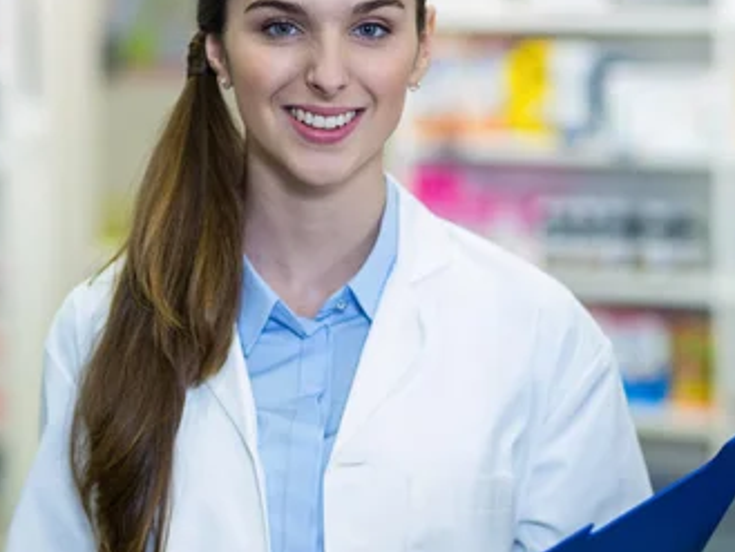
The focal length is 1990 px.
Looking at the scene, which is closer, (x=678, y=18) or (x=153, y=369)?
(x=153, y=369)

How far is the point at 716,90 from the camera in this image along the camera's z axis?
5634 mm

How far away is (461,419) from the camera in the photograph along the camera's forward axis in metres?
1.90

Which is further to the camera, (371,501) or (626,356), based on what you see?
(626,356)

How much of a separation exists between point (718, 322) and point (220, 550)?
12.9 ft

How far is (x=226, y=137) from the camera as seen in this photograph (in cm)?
204

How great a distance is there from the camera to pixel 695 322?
586cm

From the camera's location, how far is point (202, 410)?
191cm

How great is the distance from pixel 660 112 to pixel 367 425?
400cm

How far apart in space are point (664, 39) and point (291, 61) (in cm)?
429

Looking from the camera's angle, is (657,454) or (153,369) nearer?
(153,369)

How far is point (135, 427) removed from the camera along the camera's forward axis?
189cm

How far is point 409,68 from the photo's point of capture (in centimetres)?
190

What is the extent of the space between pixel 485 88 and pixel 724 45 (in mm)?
742

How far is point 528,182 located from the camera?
244 inches

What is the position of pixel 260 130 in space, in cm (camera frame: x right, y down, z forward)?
(-10, -14, 188)

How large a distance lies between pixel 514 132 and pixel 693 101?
1.78 feet

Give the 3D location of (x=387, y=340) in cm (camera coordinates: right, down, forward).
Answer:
(2, 6, 192)

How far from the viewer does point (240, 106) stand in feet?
6.29

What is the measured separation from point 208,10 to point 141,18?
5257 mm

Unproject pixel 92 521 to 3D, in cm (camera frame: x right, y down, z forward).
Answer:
(-27, 24, 195)
